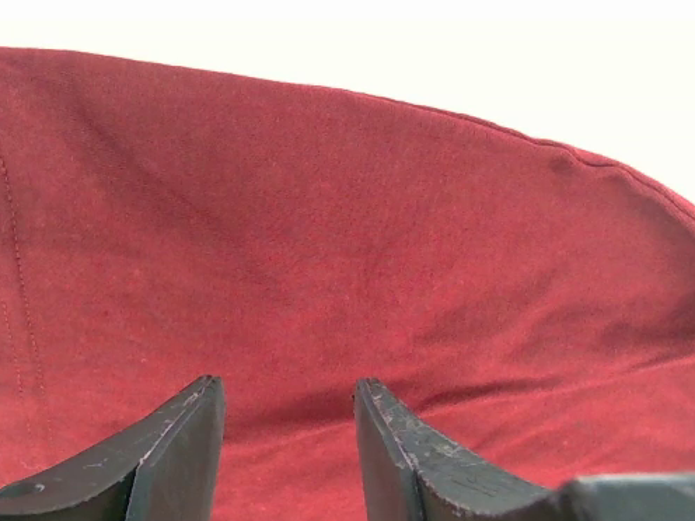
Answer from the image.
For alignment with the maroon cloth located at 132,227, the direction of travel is left.
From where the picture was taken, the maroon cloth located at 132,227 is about 15.9 cm away.
